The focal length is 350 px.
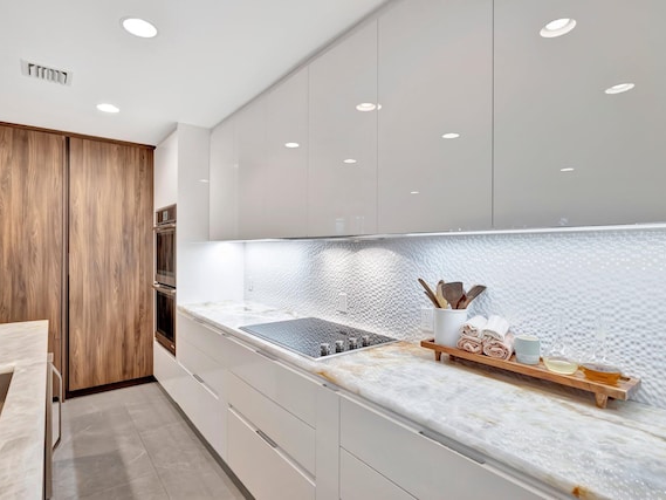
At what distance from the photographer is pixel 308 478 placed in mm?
1425

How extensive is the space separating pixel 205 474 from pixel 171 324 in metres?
1.28

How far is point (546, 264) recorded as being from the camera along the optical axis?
4.49 feet

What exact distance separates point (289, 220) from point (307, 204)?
0.61ft

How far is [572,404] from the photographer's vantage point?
43.2 inches

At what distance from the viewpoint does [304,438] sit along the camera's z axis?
144 cm

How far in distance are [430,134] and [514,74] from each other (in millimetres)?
309

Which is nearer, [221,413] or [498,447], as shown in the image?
[498,447]

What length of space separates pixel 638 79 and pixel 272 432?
5.87 ft

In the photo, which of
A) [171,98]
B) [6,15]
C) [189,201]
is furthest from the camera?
[189,201]

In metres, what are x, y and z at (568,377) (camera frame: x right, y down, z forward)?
(0.74, 0.40, 1.15)

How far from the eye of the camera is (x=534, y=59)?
1042mm

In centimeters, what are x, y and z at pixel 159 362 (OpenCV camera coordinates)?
(-167, 108, 331)

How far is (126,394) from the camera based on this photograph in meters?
3.27

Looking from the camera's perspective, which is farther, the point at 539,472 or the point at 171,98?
the point at 171,98

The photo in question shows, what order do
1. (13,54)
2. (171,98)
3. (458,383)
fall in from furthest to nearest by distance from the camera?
(171,98) > (13,54) > (458,383)

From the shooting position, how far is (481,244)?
5.14 ft

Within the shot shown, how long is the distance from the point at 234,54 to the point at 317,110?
567mm

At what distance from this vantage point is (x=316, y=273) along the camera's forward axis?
7.95 ft

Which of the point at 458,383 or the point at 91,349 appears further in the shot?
the point at 91,349

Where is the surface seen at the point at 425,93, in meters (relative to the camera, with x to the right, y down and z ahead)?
(0.34, -0.58, 1.32)

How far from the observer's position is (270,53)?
6.13ft

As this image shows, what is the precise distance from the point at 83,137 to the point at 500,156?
356 cm
